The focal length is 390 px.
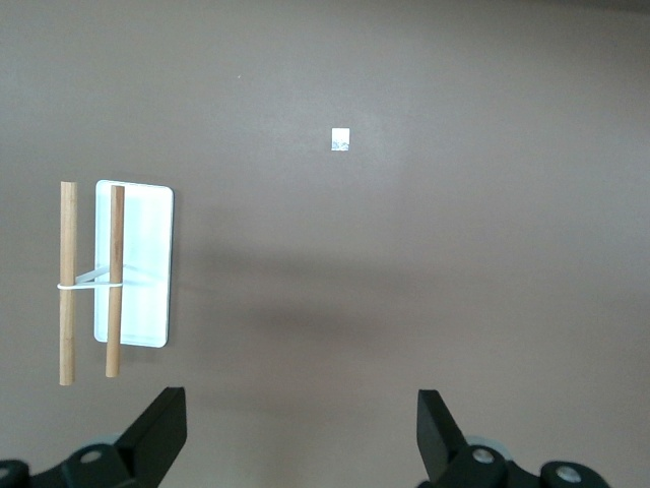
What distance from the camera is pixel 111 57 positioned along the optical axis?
1.747ft

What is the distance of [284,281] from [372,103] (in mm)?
283

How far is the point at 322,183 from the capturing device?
1.853ft

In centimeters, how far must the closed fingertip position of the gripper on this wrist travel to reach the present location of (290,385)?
47.6

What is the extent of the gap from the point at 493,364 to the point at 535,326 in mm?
87

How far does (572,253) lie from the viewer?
0.588 m

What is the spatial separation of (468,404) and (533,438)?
0.128m

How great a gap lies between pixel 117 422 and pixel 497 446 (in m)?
0.609

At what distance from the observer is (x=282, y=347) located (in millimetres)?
602

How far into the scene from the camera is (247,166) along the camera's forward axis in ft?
1.833

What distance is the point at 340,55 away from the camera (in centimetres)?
53.8

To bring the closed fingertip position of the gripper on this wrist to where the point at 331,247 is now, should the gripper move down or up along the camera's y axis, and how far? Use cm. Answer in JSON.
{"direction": "up", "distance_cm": 6.3}

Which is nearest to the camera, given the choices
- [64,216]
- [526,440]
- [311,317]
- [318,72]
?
[64,216]

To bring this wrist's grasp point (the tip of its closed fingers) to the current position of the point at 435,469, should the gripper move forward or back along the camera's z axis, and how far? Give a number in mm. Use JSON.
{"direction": "back", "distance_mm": 44}

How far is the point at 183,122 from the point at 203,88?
0.054 metres

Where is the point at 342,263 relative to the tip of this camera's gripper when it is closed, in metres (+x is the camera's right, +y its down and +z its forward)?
(0.032, -0.039, 0.419)

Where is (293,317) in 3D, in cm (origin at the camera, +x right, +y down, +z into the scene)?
(-5.3, 10.4, 59.5)

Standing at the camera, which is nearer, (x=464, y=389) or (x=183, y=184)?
(x=183, y=184)

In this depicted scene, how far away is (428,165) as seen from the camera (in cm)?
56.3

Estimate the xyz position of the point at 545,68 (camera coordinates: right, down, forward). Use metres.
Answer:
(0.304, -0.251, 0.545)

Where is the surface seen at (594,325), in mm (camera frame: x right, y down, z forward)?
(414, 120, 607)

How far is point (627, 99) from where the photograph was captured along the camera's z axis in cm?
55.4

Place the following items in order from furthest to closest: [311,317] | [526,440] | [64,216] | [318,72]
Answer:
[526,440], [311,317], [318,72], [64,216]

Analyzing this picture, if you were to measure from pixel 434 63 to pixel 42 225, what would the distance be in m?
0.604

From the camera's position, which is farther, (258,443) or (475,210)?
(258,443)

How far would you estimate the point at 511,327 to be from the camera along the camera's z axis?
60.5 centimetres

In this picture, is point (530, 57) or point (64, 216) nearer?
point (64, 216)
